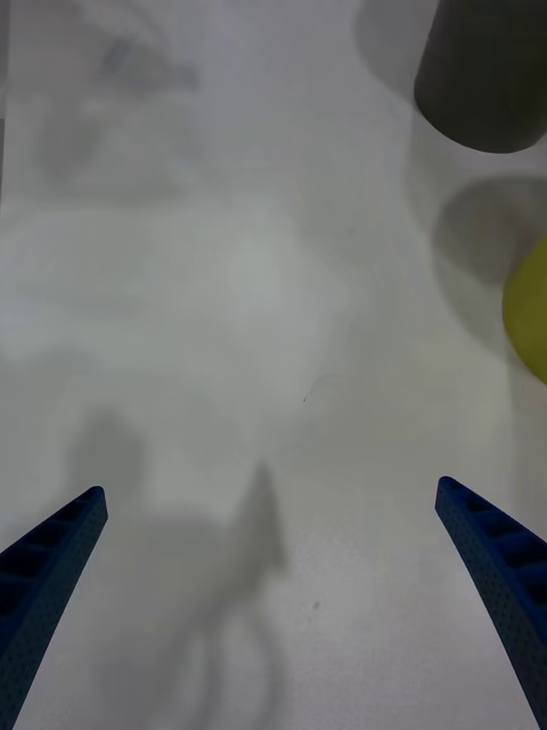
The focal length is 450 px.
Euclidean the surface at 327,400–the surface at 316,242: 5.8 inches
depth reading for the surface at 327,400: 13.6 inches
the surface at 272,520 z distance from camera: 12.1 inches
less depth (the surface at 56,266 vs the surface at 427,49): the surface at 56,266
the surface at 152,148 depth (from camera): 16.2 inches
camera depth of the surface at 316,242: 15.8 inches
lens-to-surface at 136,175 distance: 15.6 inches
